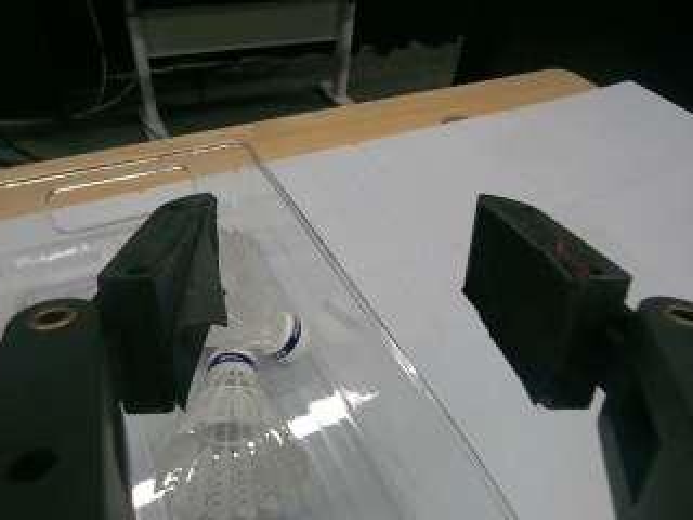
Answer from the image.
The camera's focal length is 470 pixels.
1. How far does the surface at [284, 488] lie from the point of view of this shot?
0.210 m
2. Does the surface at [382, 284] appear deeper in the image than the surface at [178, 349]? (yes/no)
yes
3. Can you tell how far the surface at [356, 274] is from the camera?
0.326 m
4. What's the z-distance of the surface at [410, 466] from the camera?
0.236 m
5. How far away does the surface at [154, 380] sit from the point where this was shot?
0.079 m
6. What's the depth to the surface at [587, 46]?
0.950 m
